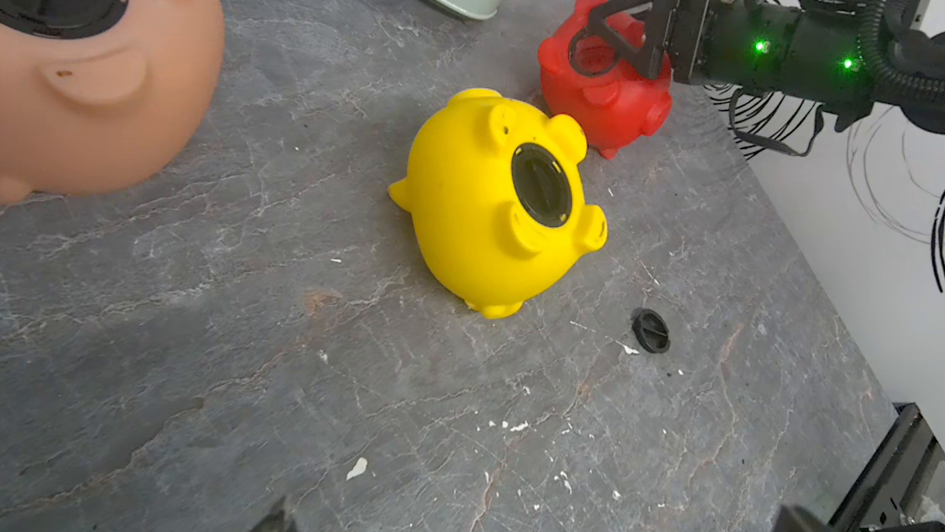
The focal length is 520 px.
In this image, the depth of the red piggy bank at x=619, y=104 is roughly 429 millimetres.
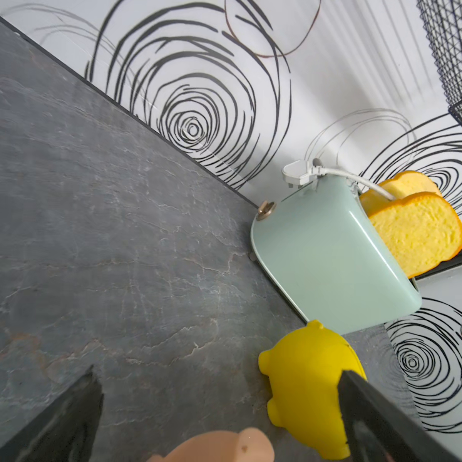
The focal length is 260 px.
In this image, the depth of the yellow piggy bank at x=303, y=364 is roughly 272 millimetres.
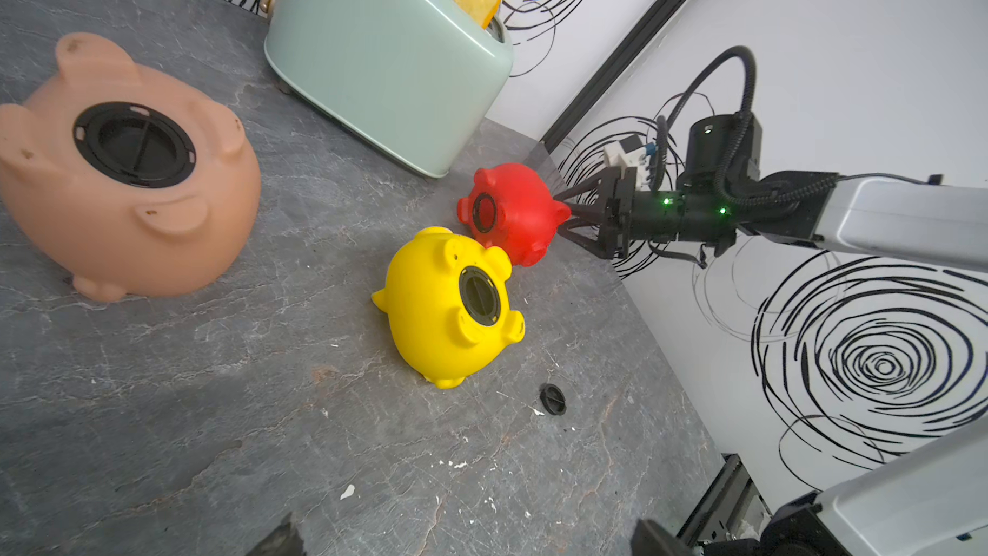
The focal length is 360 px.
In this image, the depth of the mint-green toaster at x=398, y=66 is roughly 360 millimetres.
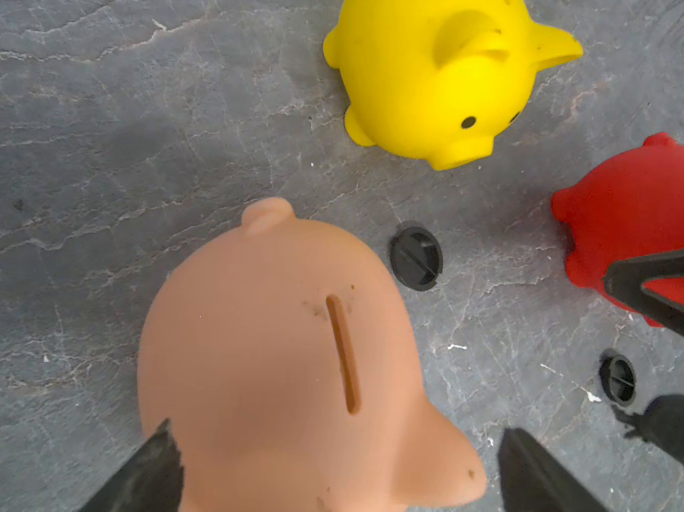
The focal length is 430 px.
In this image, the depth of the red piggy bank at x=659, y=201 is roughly 277 millimetres.
